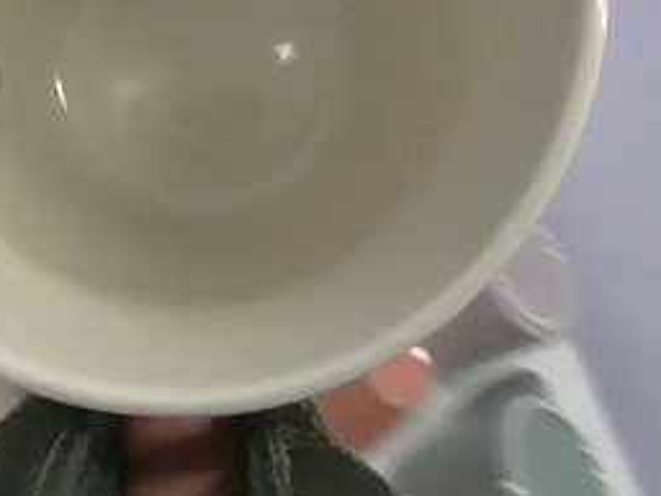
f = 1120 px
Q: Would you say point x=525, y=19 is behind point x=253, y=224, depth-wise, from the camera's view? Yes or no?
A: no
Q: Find the distance between point x=142, y=62 and the camera.
A: 14.4 centimeters
Q: Depth to point x=309, y=44, please.
A: 14.3 centimeters
Q: Checking: how far is point x=114, y=422 from my camera right now?
A: 10.9 centimeters
Q: what depth is point x=68, y=194 at
A: 13.7 centimeters
Q: depth of point x=176, y=265
A: 13.6 centimeters
